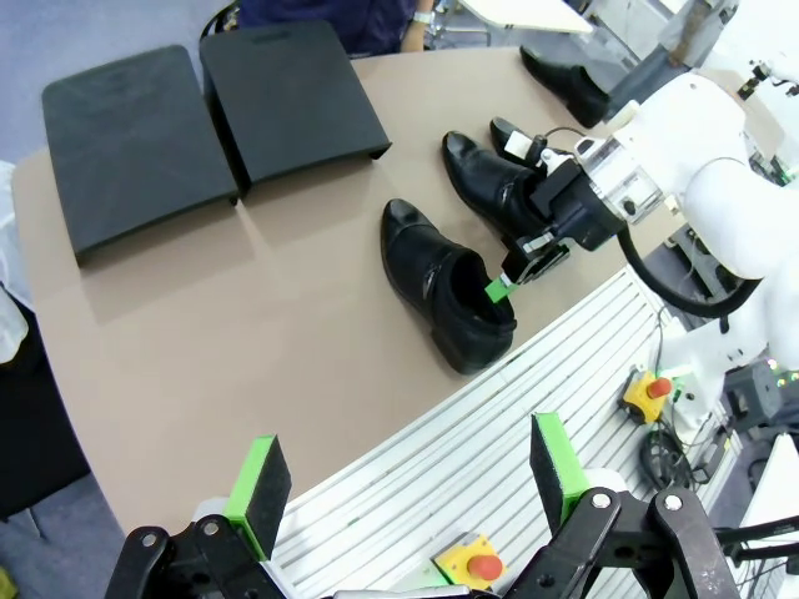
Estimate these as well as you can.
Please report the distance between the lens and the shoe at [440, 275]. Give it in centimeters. 53.0 cm
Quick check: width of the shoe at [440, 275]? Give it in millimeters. 103 mm
